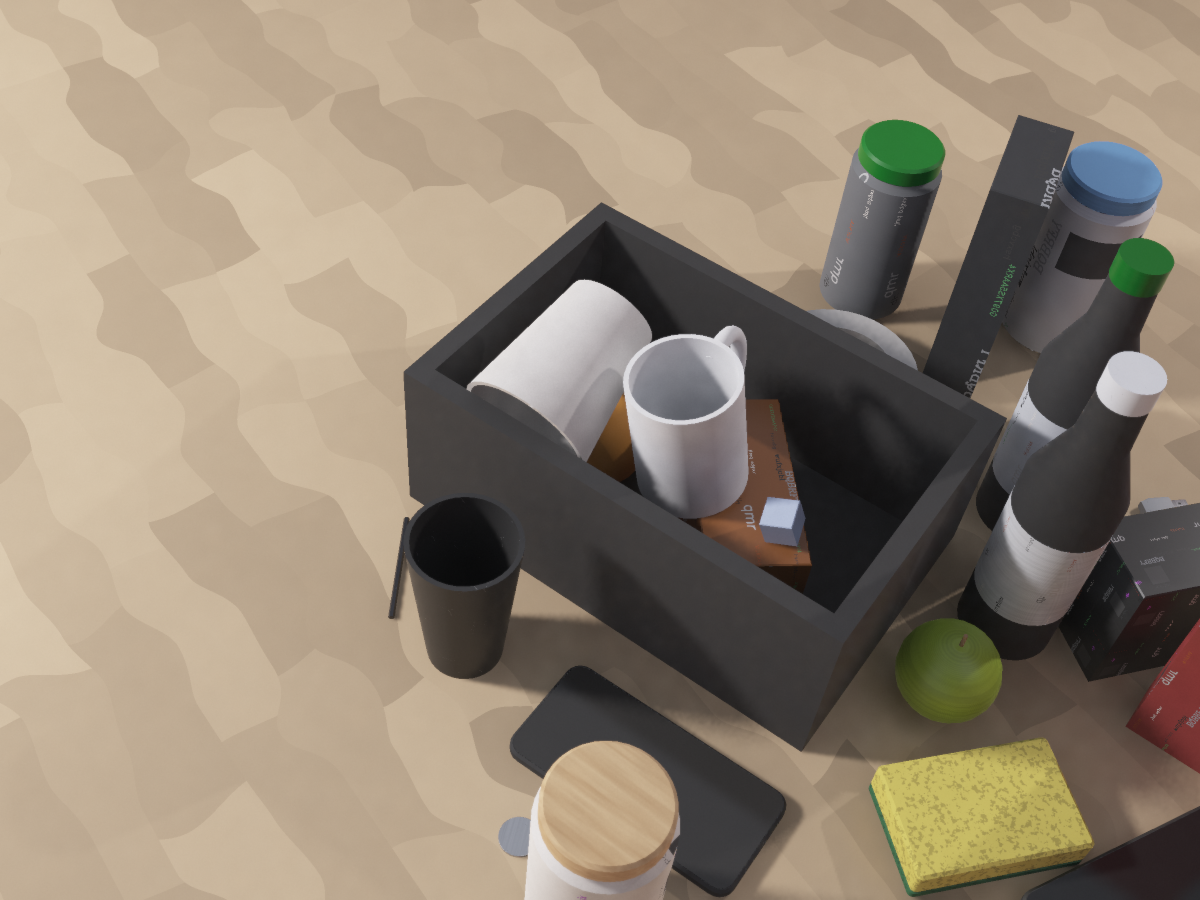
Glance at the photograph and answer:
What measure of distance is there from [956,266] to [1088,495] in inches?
15.18

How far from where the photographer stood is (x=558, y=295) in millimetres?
922

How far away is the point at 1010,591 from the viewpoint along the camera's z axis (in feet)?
2.707

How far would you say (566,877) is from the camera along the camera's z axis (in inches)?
25.06

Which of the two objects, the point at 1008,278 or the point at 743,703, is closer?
the point at 743,703

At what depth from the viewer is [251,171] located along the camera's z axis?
1.112m

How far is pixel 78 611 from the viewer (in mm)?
845

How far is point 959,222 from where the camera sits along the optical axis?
1.135m

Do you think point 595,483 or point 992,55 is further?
point 992,55

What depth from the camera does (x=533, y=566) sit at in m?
0.876

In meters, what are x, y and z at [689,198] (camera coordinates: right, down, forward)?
(0.072, -0.203, 1.130)

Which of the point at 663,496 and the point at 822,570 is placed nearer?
the point at 663,496

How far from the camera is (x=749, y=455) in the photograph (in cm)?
86.2

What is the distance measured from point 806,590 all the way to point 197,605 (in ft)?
1.240

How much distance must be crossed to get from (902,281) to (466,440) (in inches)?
14.90

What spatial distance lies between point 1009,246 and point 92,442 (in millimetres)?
612

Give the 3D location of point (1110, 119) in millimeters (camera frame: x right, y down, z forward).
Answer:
(451, -292, 1239)

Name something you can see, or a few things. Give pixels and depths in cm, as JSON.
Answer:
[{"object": "phone", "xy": [700, 774], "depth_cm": 79.7}, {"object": "cube", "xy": [782, 521], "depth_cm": 80.3}]
